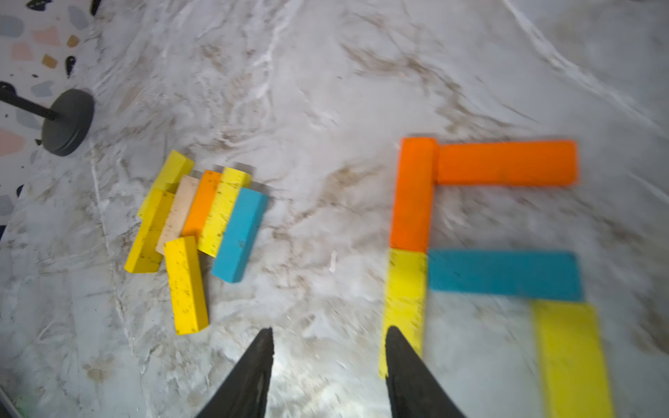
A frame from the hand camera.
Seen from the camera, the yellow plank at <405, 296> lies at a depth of 17.8 cm.
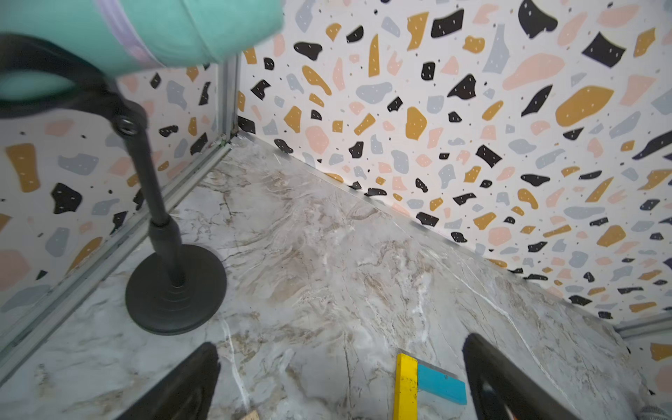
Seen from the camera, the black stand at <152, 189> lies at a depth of 18.2 cm.
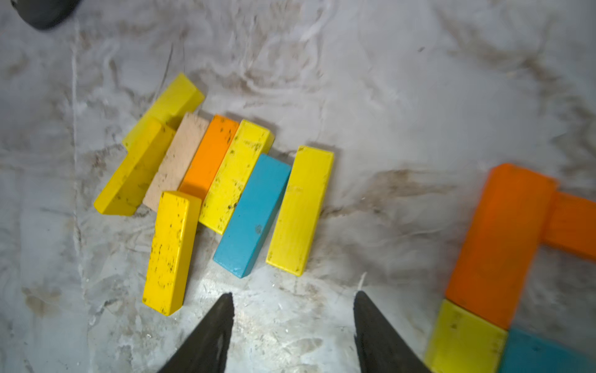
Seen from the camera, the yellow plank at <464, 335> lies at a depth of 12.2 cm.
